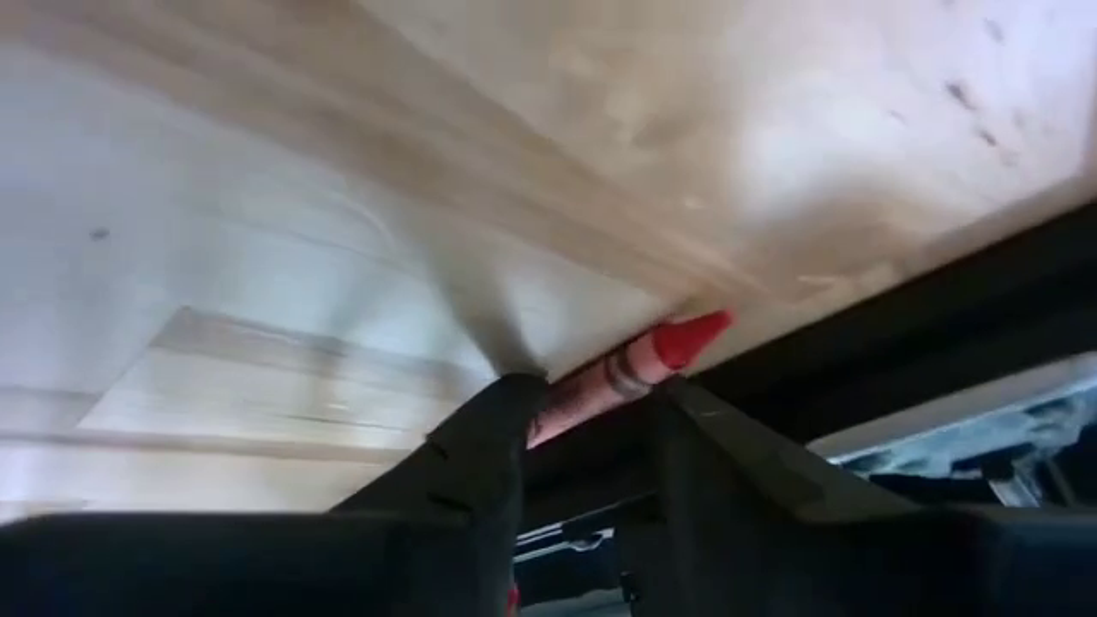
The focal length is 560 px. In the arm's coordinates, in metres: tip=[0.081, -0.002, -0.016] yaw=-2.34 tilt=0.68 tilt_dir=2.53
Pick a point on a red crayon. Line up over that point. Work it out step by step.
Red crayon: pixel (626, 367)
Where the gripper would land: (598, 401)
Offset right in the picture ~ 0.004 m
Offset up in the picture ~ 0.018 m
Picture right, in the arm's axes = (cos(yaw), sin(yaw)) = (cos(-2.34), sin(-2.34)) = (-0.696, -0.718)
Picture up, in the arm's axes = (-sin(yaw), cos(yaw)) = (0.718, -0.696)
Move = offset right * picture right + offset up * picture up = 0.004 * (-0.696, -0.718) + 0.018 * (0.718, -0.696) = (0.010, -0.015) m
Goal = tip + move = (0.081, -0.002) + (0.010, -0.015) = (0.091, -0.017) m
Distance to move = sqrt(0.010**2 + (-0.015)**2) = 0.018 m
Lined up already (within 0.02 m)? 0.018 < 0.02, so yes
